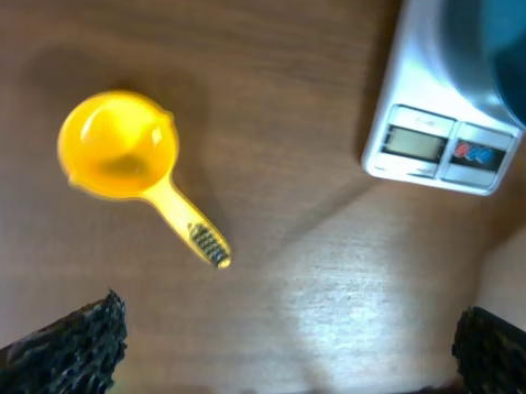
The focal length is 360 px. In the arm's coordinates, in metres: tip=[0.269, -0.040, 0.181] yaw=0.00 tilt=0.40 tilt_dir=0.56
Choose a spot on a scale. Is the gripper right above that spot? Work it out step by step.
Scale: at (439, 145)
Going straight down, the gripper lands at: (209, 180)
Gap right in the image ≈ 0.197 m
Gap up in the image ≈ 0.024 m
Image right, in the arm's axes = (cos(yaw), sin(yaw)) = (cos(0.00), sin(0.00)) = (1.000, 0.000)
Image up, in the arm's axes = (-sin(yaw), cos(yaw)) = (0.000, 1.000)
Move = gap right × image right + gap up × image up = 0.197 × (1.000, 0.000) + 0.024 × (0.000, 1.000) = (0.197, 0.024) m
Target = tip + move = (0.269, -0.040) + (0.197, 0.024) = (0.466, -0.016) m
Length of the move = √(0.197² + 0.024²) = 0.198 m
Lined up (within 0.02 m)? 0.198 ≥ 0.02, so no
